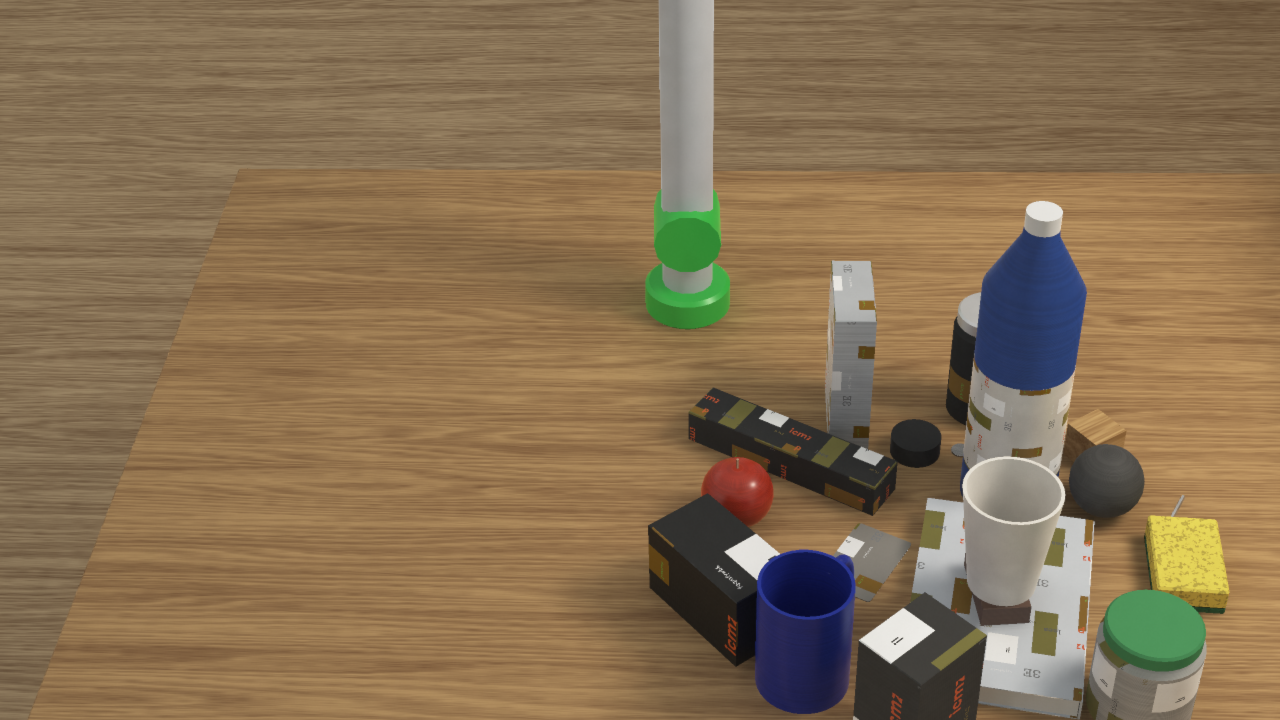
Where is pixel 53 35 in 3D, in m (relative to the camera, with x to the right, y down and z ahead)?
(-1.252, -0.693, 4.048)

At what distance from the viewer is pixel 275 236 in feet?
6.942

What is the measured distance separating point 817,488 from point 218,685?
56.6cm

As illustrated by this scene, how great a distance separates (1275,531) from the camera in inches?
67.37

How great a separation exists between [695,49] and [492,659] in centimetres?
59.9

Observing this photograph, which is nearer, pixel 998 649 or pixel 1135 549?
pixel 998 649

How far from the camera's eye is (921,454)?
1.779 meters

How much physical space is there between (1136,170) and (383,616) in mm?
2287

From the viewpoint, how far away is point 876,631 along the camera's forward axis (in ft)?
4.764

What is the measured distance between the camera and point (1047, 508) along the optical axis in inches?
61.90

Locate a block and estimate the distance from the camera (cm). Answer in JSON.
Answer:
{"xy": [1092, 433], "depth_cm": 176.5}

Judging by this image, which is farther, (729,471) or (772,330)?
(772,330)

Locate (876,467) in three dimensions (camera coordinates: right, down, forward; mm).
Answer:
(217, 98, 1737)

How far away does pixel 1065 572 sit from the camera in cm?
164.6

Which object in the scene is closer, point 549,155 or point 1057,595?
point 1057,595

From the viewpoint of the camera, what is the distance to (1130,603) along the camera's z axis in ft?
4.945

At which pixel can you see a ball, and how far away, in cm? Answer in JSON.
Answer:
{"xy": [1106, 481], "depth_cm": 168.7}

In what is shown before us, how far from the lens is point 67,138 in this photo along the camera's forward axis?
371.6cm

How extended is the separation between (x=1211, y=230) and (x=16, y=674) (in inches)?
66.07
